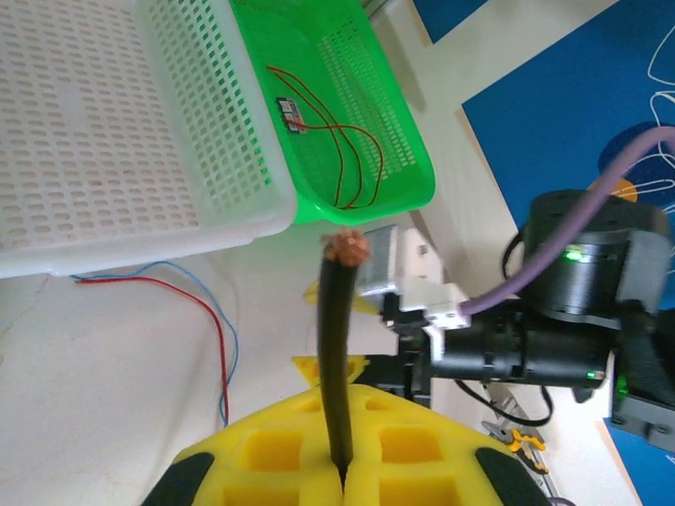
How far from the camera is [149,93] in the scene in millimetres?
428

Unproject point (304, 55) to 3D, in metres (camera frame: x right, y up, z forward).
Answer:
(-0.052, 0.301, 0.631)

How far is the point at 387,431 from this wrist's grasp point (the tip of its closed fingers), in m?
0.023

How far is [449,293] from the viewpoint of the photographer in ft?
0.748

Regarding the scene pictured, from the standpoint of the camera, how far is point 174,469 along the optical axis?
0.198 feet

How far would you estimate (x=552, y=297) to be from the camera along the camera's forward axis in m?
0.235

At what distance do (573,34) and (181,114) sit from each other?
520 millimetres

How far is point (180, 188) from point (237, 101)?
0.103 meters

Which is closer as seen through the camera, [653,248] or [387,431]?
[387,431]

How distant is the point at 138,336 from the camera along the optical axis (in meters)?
0.351

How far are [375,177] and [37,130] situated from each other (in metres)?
0.418

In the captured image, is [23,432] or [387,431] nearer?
[387,431]

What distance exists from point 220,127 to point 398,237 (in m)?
0.264

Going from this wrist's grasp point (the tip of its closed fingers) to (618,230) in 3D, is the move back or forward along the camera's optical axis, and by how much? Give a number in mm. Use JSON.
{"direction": "forward", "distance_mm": 117}

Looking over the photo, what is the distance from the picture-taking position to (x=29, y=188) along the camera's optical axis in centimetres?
32.7

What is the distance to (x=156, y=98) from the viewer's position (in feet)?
1.418

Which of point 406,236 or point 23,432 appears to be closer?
point 406,236

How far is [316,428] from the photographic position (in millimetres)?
71

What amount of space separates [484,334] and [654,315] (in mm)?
90

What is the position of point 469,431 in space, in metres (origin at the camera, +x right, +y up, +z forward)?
(0.022, -0.030, 0.070)

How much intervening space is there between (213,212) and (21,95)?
0.603 feet

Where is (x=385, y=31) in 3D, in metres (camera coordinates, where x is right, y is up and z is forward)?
(0.084, 0.391, 0.728)

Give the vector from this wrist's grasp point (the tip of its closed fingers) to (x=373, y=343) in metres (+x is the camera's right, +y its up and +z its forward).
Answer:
(0.045, -0.082, 0.442)

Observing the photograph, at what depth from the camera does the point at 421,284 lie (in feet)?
0.723

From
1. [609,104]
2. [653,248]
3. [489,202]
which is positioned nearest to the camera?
[653,248]

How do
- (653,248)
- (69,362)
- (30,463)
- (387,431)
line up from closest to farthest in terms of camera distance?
(387,431) < (653,248) < (30,463) < (69,362)

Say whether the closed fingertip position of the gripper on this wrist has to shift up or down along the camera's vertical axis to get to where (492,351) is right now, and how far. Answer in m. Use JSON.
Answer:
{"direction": "down", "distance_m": 0.027}
